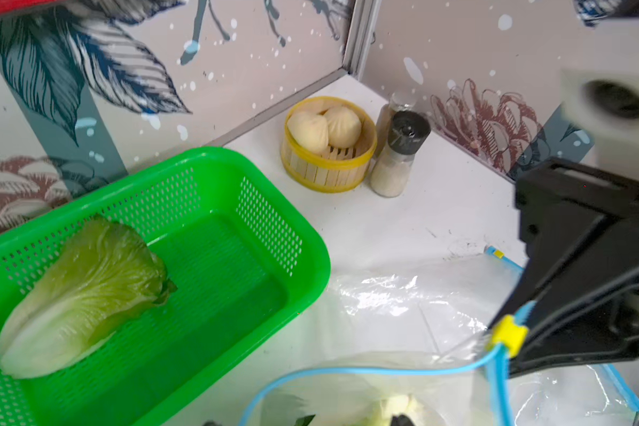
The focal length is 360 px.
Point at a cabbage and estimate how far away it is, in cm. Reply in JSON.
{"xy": [106, 281], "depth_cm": 38.7}
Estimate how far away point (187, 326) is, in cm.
46.0
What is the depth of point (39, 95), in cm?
44.7
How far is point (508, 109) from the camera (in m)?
0.700
